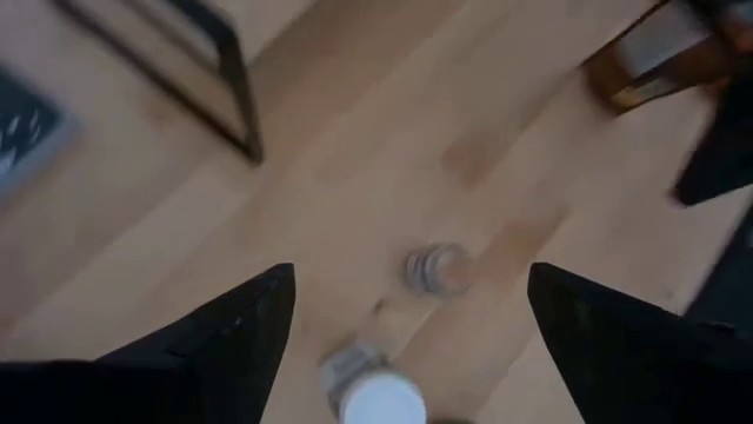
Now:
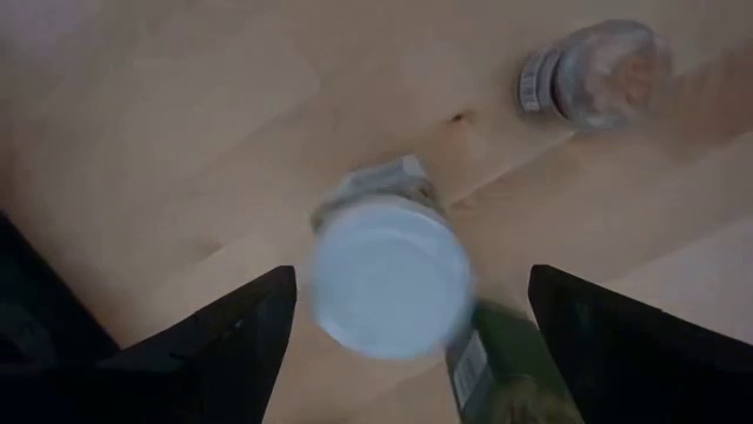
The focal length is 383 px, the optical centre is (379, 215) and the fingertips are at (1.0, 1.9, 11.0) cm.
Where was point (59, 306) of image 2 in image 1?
out of view
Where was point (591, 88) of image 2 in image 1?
[441, 279]
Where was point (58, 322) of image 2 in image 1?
out of view
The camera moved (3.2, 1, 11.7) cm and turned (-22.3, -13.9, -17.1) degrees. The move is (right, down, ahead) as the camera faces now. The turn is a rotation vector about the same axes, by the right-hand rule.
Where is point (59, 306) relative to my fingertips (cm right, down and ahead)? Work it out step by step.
Same point in image 1: out of view, so can't triangulate
Depth ≈ 21.7 cm
Right of the camera ≈ -18.4 cm
Down from the camera ≈ 5.2 cm
Offset = (right, down, depth) - fingertips = (-18.4, 5.2, 21.7) - (1.0, 1.9, 11.0) = (-19.4, 3.3, 10.7) cm
Between the fingers? no
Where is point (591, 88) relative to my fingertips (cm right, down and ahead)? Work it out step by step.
Same point in image 1: (441, 279)
Lens distortion: small
With the camera's turn undone = (441, 279) rotated by (22.3, 13.9, 17.1) degrees = (542, 160)
Shift in y = 160 - 88 = 72 px
Pixels from centre = 160 - 215 = -55 px
Depth = (focal length * move down - pixels from centre * move ahead) / shift = (383 * 1 - (-55) * 11.7) / 72 = (383 - (-643.5)) / 72 = 1026.5 / 72 = 14.3 cm
Right of the camera = (x - centre x) * depth / focal length = (591 - 379) * 14.3 / 383 = 7.9 cm
Down from the camera = (y - centre y) * depth / focal length = (88 - 215) * 14.3 / 383 = -4.7 cm
Offset = (right, down, depth) - fingertips = (7.9, -4.7, 14.3) - (1.0, 1.9, 11.0) = (6.9, -6.6, 3.3) cm
Between the fingers? no
